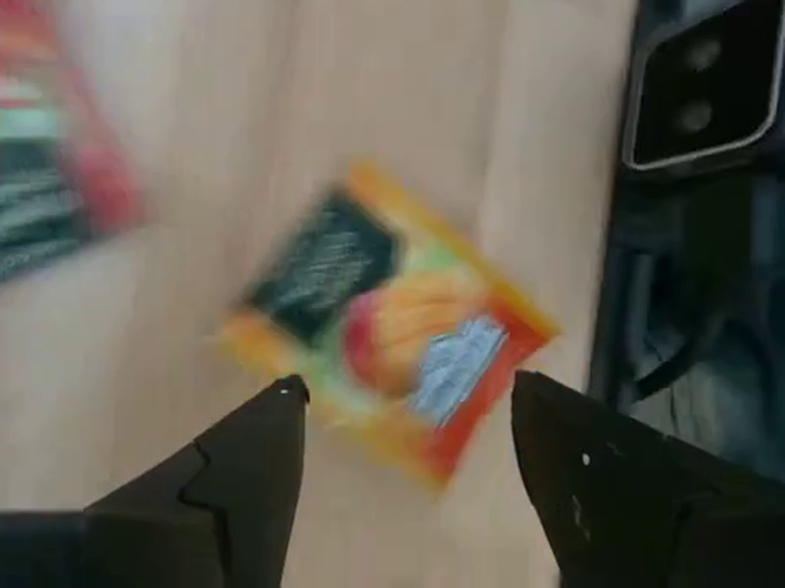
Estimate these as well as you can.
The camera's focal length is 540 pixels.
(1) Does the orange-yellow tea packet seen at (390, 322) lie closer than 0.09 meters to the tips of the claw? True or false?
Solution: true
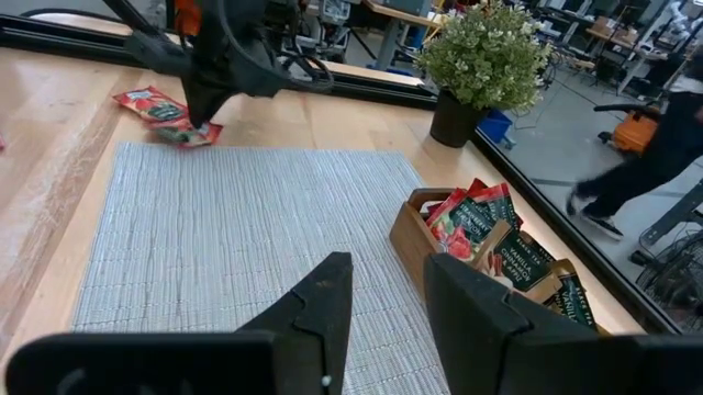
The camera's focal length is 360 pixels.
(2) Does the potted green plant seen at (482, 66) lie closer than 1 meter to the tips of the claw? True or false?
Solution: true
